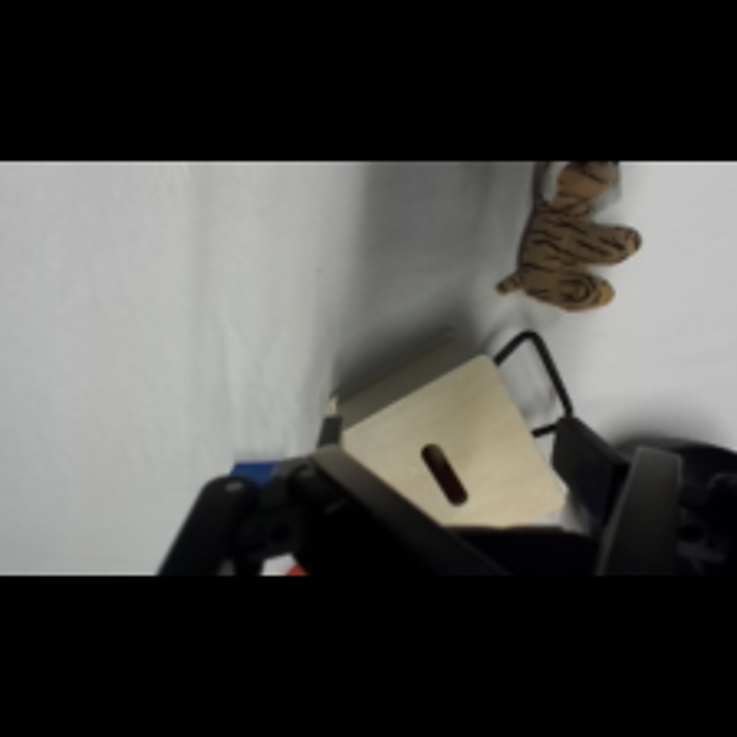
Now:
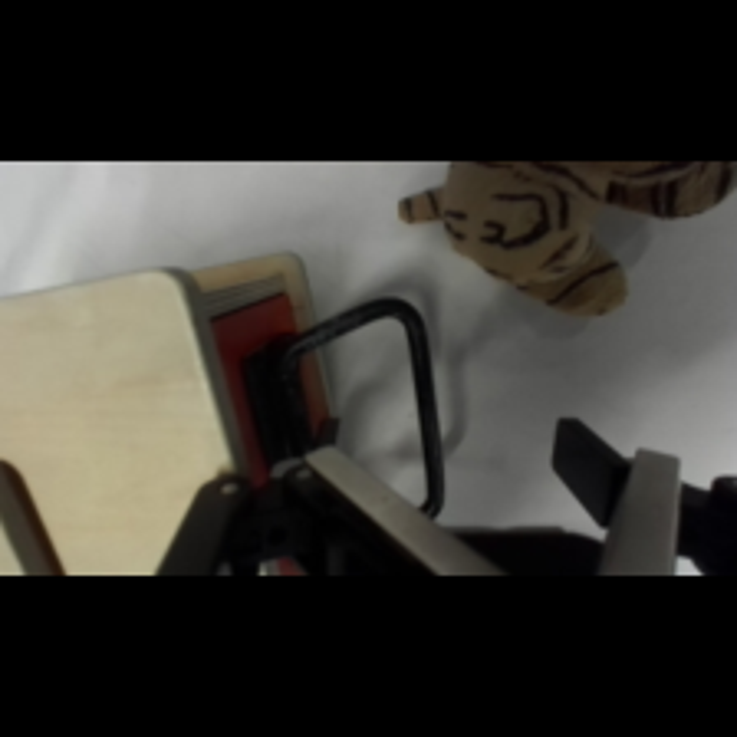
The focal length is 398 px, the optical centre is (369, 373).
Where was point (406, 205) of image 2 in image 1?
[500, 286]
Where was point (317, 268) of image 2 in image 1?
[465, 329]
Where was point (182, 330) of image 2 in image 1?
[491, 371]
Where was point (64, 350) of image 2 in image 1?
[449, 393]
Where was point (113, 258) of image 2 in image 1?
[362, 362]
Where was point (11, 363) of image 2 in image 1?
[430, 406]
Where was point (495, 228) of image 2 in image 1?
[565, 296]
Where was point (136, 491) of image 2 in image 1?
[482, 436]
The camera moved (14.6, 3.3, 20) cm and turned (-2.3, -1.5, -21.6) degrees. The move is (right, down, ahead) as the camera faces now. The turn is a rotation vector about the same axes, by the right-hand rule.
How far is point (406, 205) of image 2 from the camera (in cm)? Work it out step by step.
Match in image 1: (500, 286)
Lens distortion: small
Corrected for the turn = (500, 286) rotated by (2.3, 1.5, 21.6) degrees = (539, 326)
Disparity in x = 539 - 406 = 133 px
Pixels from centre = 539 - 369 = 170 px
Depth = (focal length * move right - pixels from centre * move ahead) / disparity = (398 * 14.6 - 170 * 20) / 133 = (5810.8 - 3400) / 133 = 2410.8 / 133 = 18.1 cm
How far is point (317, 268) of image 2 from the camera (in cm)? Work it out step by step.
Match in image 1: (465, 329)
Lens distortion: small
Corrected for the turn = (465, 329) rotated by (2.3, 1.5, 21.6) degrees = (489, 354)
Disparity in x = 489 - 317 = 172 px
Pixels from centre = 489 - 369 = 120 px
Depth = (focal length * move right - pixels from centre * move ahead) / disparity = (398 * 14.6 - 120 * 20) / 172 = (5810.8 - 2400) / 172 = 3410.8 / 172 = 19.8 cm
